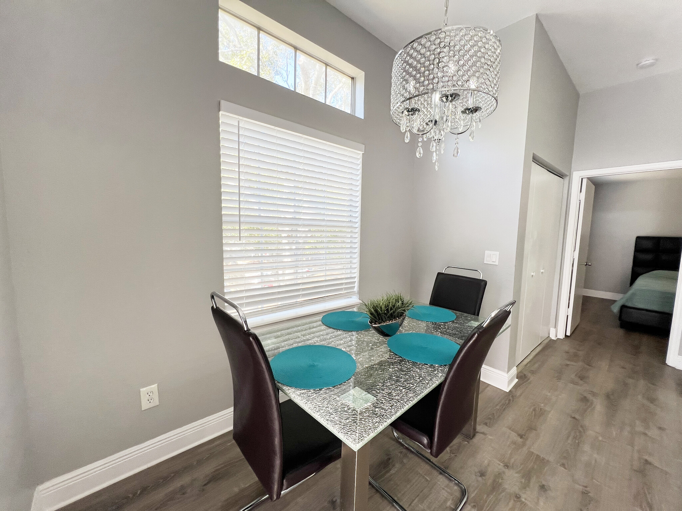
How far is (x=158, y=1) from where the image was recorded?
4.36 ft

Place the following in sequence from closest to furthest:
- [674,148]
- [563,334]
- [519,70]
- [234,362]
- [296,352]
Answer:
[234,362] → [296,352] → [519,70] → [674,148] → [563,334]

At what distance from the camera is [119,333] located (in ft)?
4.37

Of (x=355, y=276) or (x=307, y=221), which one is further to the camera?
(x=355, y=276)

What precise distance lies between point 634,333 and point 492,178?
3.33 m

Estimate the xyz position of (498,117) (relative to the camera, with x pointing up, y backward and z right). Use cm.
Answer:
(111, -221, 127)

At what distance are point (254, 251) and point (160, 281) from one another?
538 millimetres

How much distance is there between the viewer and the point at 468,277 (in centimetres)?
220

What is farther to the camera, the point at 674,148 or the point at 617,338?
the point at 617,338

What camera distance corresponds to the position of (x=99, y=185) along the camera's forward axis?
124cm

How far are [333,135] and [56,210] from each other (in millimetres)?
1621

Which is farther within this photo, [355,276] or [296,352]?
[355,276]

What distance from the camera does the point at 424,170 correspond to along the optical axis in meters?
2.77

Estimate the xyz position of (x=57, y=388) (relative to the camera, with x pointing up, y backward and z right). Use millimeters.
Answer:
(-585, -1207, -1247)

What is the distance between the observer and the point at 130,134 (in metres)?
1.29

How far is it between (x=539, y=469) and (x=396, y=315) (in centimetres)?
120

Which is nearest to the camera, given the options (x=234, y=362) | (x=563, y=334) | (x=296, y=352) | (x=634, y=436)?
(x=234, y=362)

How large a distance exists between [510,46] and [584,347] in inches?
126

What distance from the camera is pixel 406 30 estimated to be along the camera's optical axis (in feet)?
7.30

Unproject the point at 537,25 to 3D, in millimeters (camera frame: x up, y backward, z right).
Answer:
(1719, -2049, 1470)

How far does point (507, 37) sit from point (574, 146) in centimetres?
174

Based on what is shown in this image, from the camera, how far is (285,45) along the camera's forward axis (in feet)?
6.25

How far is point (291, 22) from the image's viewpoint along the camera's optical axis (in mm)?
1785
